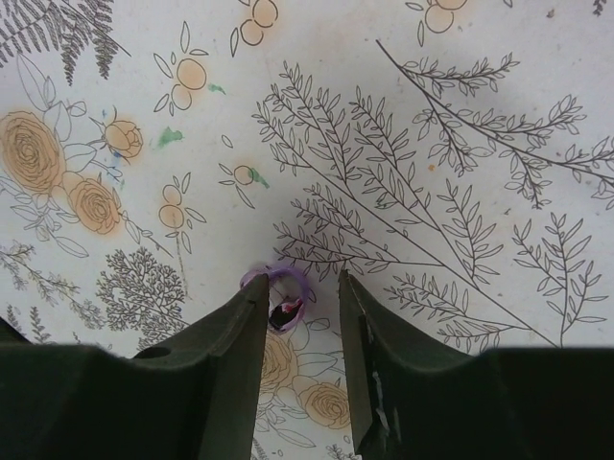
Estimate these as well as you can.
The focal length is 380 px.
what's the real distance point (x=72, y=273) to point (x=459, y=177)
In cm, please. 19.4 cm
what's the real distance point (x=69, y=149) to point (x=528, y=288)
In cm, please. 20.2 cm
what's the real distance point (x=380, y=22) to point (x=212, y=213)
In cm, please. 9.7 cm
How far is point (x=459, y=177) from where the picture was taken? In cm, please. 12.9 cm
